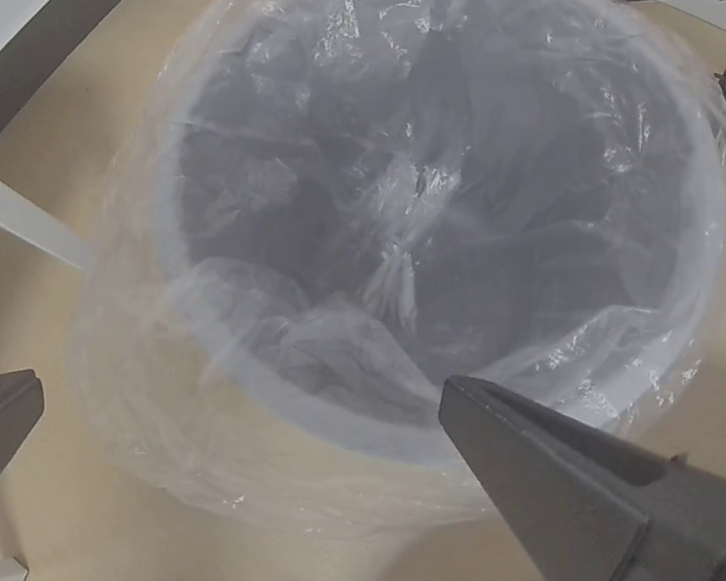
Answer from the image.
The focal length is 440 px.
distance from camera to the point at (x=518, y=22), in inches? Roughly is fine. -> 8 in
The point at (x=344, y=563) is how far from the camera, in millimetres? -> 339 mm
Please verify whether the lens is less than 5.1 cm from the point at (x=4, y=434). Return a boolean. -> false
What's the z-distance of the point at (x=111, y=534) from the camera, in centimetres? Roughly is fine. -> 35 cm
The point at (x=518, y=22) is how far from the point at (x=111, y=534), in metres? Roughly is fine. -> 0.49 m
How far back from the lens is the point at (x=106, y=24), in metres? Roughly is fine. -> 0.52 m
